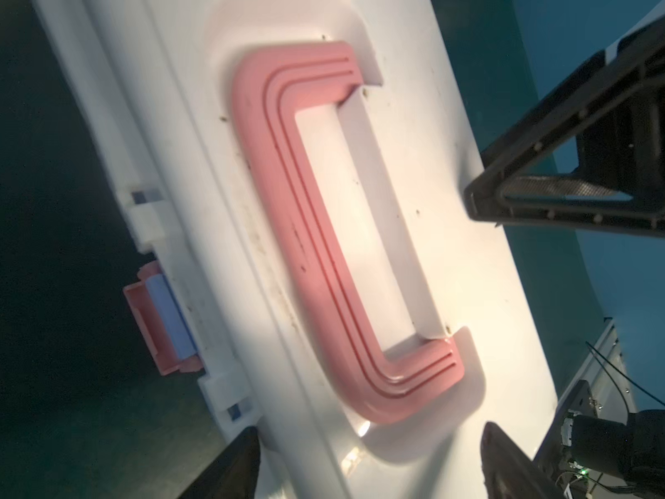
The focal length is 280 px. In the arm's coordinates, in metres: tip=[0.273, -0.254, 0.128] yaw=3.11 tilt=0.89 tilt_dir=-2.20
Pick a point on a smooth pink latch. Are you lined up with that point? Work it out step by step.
Smooth pink latch: pixel (290, 78)
Where the gripper would land if lowered straight down: (367, 426)
Offset right in the image ≈ -0.037 m
Offset up in the image ≈ 0.102 m
Image right, in the arm's axes = (cos(yaw), sin(yaw)) = (cos(3.11), sin(3.11)) = (-1.000, 0.032)
Image up, in the arm's axes = (-sin(yaw), cos(yaw)) = (-0.032, -1.000)
Move = offset right × image right + offset up × image up = -0.037 × (-1.000, 0.032) + 0.102 × (-0.032, -1.000) = (0.034, -0.103) m
New position = tip + move = (0.273, -0.254) + (0.034, -0.103) = (0.307, -0.357) m
Distance to move = √(0.034² + (-0.103)²) = 0.108 m
Lined up (within 0.02 m)? 0.108 ≥ 0.02, so no
